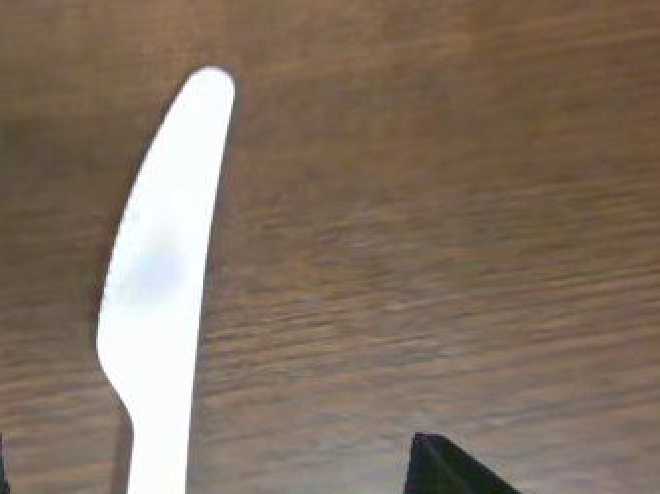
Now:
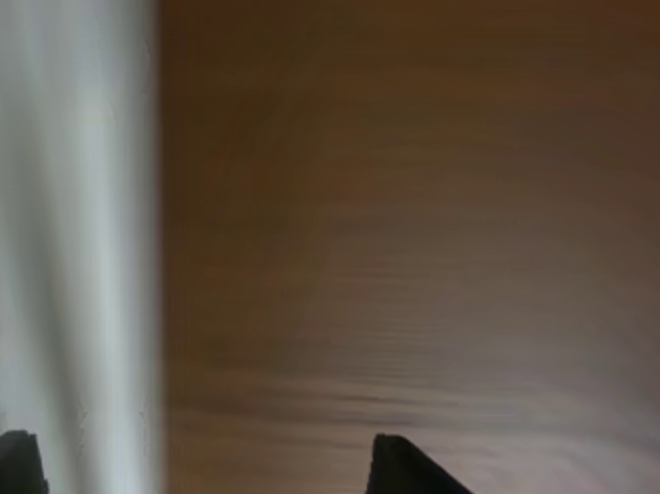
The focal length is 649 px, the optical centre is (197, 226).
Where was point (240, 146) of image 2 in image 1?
out of view
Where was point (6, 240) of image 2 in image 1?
out of view
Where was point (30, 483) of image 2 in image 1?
on the gripper
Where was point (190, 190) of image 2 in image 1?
out of view
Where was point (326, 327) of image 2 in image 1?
out of view
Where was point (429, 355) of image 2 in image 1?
out of view
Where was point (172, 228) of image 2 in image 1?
out of view
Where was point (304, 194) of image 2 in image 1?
out of view
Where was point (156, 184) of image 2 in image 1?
out of view
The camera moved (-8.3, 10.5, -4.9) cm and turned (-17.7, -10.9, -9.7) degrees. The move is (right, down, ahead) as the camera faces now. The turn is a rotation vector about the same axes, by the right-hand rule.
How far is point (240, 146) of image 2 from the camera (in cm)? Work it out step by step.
Same point in image 1: out of view, so can't triangulate
Estimated depth ≈ 22.7 cm
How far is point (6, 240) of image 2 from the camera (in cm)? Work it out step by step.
Same point in image 1: out of view, so can't triangulate
Estimated depth ≈ 24.3 cm
